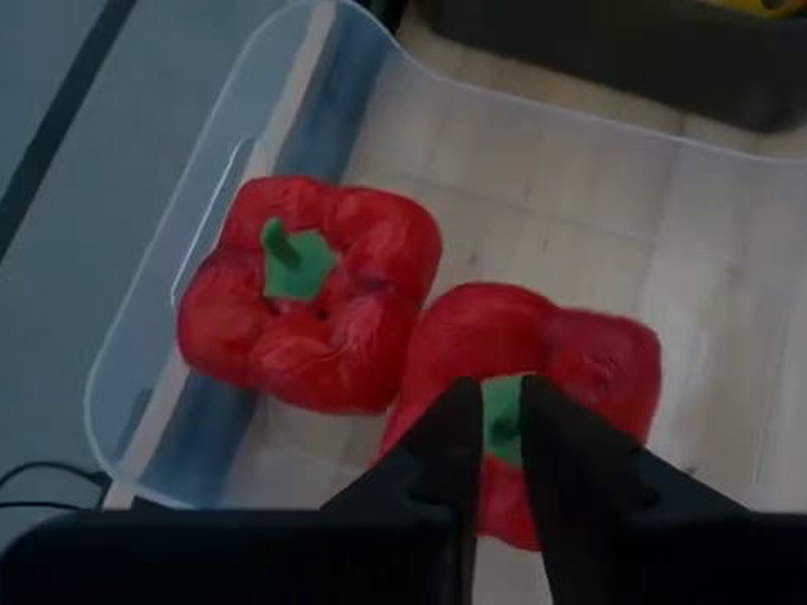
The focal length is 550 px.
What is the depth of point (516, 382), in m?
0.104
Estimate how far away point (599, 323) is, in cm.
11.8
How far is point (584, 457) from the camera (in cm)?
7.1
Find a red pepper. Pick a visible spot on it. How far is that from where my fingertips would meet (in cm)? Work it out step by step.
Where the fingertips would meet: at (508, 403), depth ≈ 11.0 cm
Red pepper: at (310, 286), depth ≈ 12.3 cm
Forward = object depth − fingertip depth = 12.3 − 11.0 = 1.3 cm
Right of the fingertips ≈ -4.3 cm
Down from the fingertips ≈ -2.4 cm
Straight-line distance = √(forward² + right² + down²) = √(1.3² + (-4.3)² + (-2.4)²) = 5.1 cm
